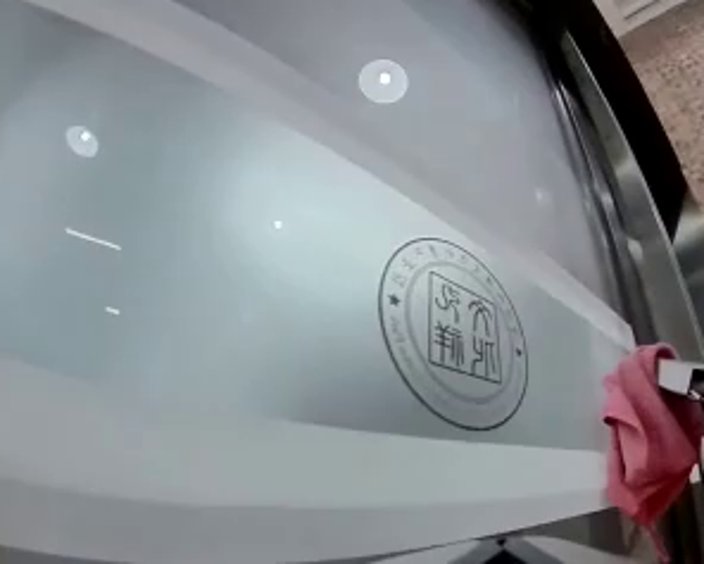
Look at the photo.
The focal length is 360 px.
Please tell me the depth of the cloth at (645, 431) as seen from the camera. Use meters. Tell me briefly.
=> Looking through the camera, the cloth at (645, 431) is about 0.219 m away.
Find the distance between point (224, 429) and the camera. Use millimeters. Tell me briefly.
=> In camera coordinates, point (224, 429) has a depth of 119 mm.
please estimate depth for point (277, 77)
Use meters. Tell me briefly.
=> In this image, the depth of point (277, 77) is roughly 0.209 m.
